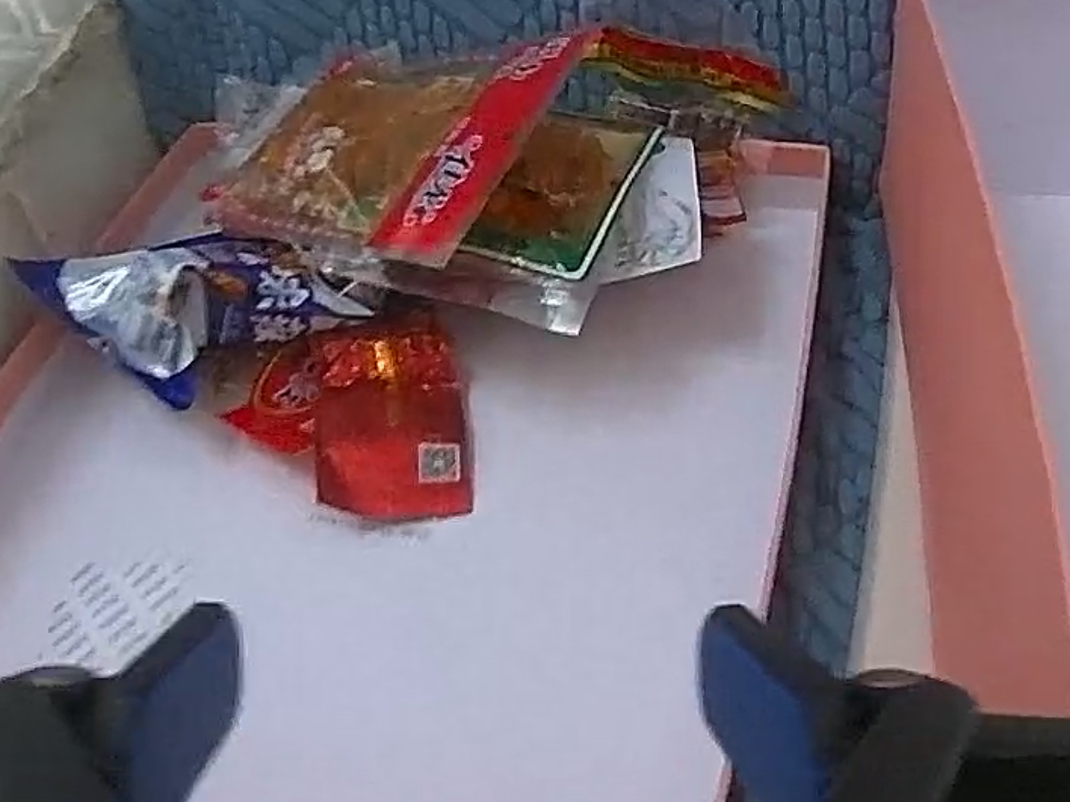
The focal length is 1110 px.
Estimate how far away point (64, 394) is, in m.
0.426
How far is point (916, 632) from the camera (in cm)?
28.3
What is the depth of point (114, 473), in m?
0.390
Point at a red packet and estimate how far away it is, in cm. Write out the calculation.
Pixel: (392, 450)
Edge pixels: (313, 422), (464, 412)
Size in the image = √((464 − 313)² + (422 − 412)²) = 151 px
Real size ≈ 5.2 cm
Distance from the camera = focal length × real size ÷ size in the image = 1110 × 5.2 ÷ 151 = 38.2 cm
